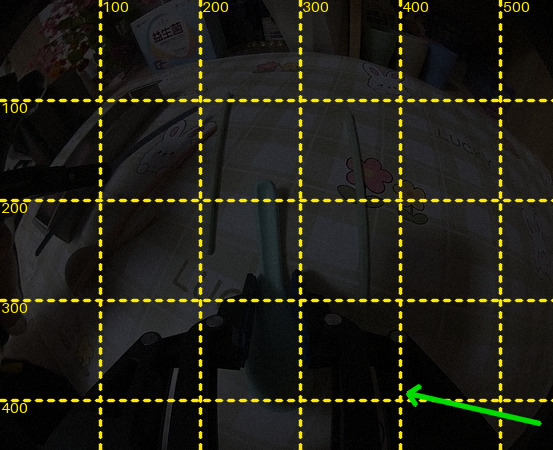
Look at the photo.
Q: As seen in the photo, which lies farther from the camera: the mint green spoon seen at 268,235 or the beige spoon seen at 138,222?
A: The beige spoon.
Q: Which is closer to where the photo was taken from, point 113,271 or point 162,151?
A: Point 113,271.
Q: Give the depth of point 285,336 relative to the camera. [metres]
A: 0.110 m.
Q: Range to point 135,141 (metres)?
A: 0.235 m.
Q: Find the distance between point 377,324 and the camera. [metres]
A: 0.109 m.
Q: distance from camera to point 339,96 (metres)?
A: 0.220 m.
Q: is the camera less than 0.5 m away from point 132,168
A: Yes.
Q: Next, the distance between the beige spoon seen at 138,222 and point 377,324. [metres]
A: 0.200 m.
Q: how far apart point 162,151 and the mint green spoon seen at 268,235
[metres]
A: 0.168 m.
